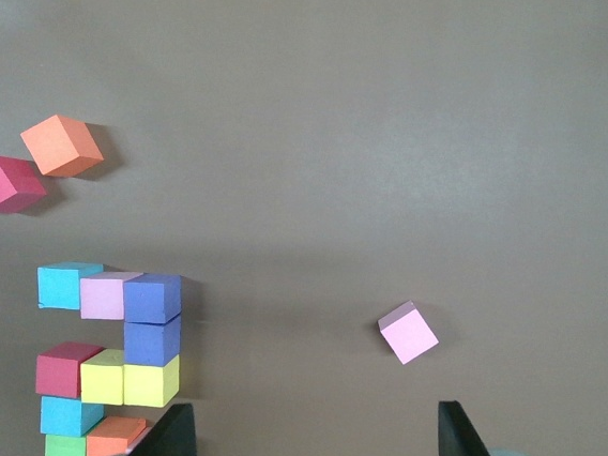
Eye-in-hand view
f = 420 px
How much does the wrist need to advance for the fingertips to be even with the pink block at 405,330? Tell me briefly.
40.6 centimetres forward.
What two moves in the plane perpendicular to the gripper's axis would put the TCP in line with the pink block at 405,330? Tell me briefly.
You'd move 9.9 centimetres to the right and 9.0 centimetres down.
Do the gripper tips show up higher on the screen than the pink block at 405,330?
No.
